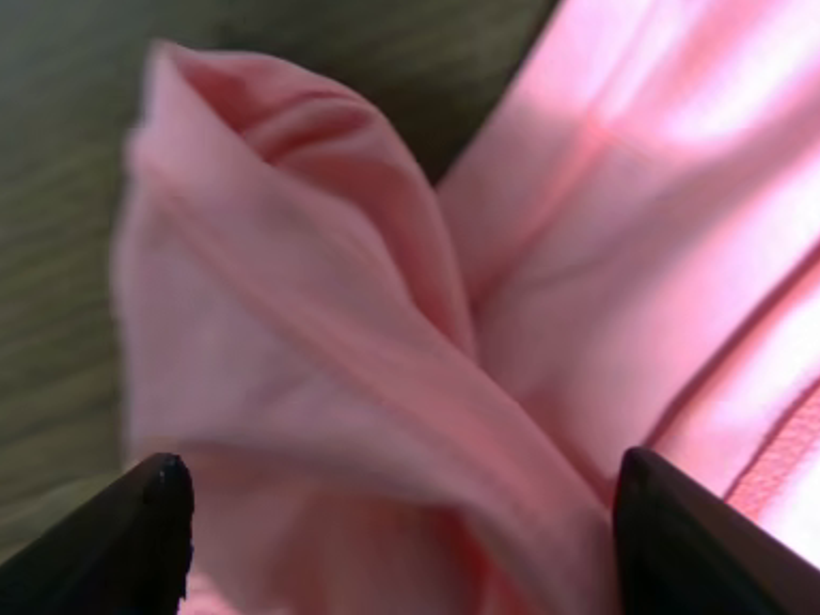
[request] Tell me which way, left or right, the TCP should go for the pink cloth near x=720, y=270.
[reply] right
[request] From the fingertips, how far forward (along the gripper axis) is the pink cloth? Don't use digits.
[reply] four centimetres
[request] Figure out if the end effector must move up or down in its own image frame to point at the pink cloth.
[reply] up
